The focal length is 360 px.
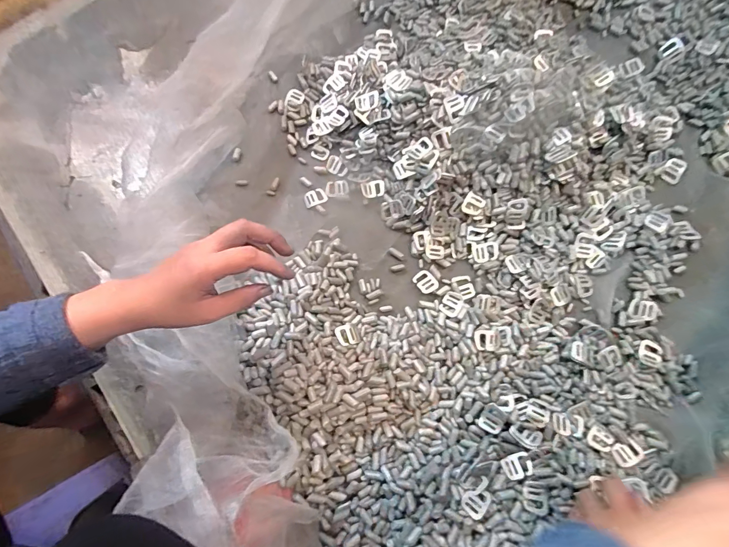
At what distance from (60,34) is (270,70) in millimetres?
340

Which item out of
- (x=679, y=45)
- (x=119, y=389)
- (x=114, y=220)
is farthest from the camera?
(x=679, y=45)

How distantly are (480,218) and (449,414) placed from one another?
26.3 centimetres

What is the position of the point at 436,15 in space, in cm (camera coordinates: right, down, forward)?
(11.7, -42.0, 61.5)

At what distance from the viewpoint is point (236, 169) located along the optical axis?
21.71 inches

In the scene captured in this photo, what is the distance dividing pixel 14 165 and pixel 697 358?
1003 mm

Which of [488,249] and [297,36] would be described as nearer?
[488,249]

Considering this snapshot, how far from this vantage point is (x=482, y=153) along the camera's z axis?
1.561 feet

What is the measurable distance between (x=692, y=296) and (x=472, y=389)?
0.337m

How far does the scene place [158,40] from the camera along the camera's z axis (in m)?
0.594

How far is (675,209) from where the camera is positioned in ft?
1.723

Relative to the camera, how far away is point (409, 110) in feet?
1.650

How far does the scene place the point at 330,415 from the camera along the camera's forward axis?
0.412m

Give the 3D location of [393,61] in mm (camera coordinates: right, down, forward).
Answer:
(44, -327, 579)

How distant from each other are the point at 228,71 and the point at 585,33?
556 mm

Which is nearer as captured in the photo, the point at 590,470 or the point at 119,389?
the point at 590,470

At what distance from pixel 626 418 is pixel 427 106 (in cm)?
45.9

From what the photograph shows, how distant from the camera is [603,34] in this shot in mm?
598

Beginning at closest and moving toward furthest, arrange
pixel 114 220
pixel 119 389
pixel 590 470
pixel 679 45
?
pixel 590 470, pixel 119 389, pixel 114 220, pixel 679 45

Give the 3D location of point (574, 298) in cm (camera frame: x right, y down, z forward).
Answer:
(28.3, 3.5, 49.5)

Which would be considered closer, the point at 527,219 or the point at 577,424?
the point at 577,424

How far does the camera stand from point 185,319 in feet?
0.988

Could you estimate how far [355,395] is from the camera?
418 millimetres
